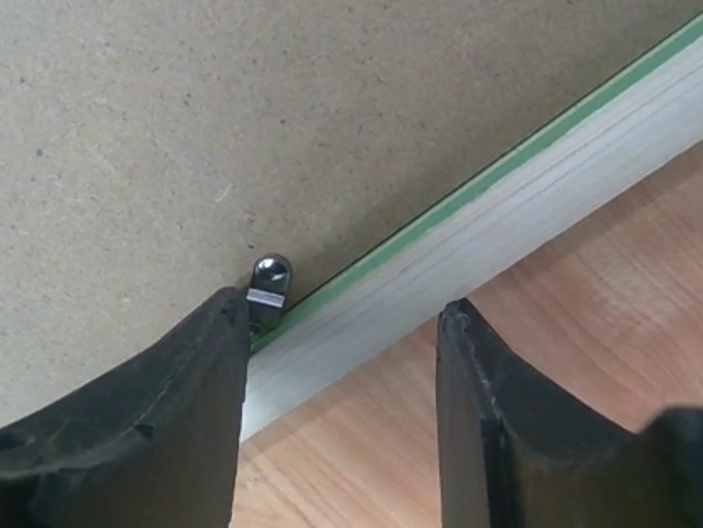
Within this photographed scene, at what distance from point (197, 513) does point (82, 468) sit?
0.045m

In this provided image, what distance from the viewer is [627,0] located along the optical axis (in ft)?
0.389

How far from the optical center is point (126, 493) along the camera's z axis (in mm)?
75

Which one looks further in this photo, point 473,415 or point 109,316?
point 109,316

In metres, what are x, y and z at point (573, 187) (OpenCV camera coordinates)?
(0.039, -0.013, 0.124)

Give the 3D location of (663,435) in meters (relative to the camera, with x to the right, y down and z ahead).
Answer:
(0.017, 0.009, 0.039)

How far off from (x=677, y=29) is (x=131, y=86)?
9.9 centimetres

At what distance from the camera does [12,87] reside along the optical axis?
0.136 meters

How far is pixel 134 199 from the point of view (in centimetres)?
14.4

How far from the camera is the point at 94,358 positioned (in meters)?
0.166

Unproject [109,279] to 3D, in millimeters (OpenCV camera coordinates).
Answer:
(-52, 3, 154)

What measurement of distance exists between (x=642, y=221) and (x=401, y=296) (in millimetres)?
52

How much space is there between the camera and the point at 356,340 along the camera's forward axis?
143mm

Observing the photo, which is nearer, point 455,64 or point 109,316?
point 455,64

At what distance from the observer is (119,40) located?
0.130 meters

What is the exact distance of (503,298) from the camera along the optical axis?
15.6 cm

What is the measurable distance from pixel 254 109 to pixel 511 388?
7.2 cm

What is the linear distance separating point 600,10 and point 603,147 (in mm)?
24

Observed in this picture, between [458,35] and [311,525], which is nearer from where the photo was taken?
[458,35]

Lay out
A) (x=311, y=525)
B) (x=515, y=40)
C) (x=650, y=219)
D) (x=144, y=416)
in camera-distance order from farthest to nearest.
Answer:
(x=311, y=525) → (x=650, y=219) → (x=515, y=40) → (x=144, y=416)

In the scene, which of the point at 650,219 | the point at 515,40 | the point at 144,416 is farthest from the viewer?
the point at 650,219

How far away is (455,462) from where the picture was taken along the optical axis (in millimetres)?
104

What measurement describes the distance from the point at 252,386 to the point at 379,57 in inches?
2.81
